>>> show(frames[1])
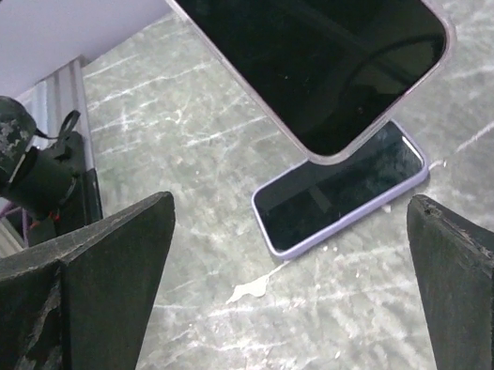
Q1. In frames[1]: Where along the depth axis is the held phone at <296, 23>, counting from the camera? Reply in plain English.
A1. Depth: 6.4 inches.

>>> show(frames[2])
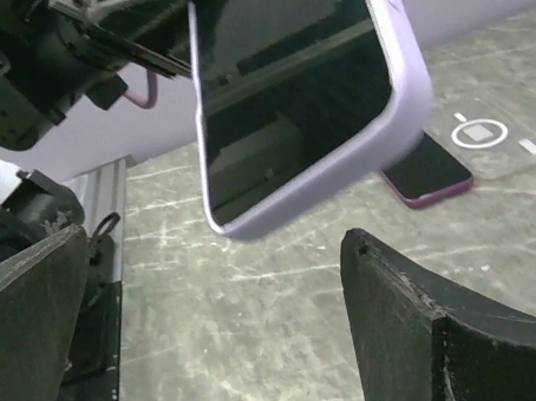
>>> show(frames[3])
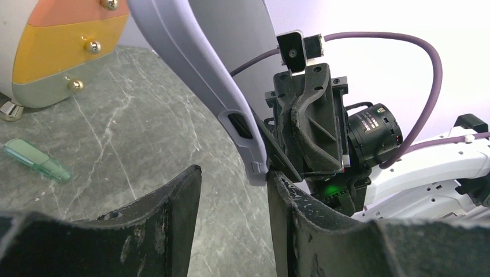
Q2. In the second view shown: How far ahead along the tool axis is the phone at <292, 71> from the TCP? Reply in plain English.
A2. Roughly 1.0 inches.

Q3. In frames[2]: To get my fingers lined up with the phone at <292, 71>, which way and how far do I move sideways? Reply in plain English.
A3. Looks like 0.8 inches to the right.

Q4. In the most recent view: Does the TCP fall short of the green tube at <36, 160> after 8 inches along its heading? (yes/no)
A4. no

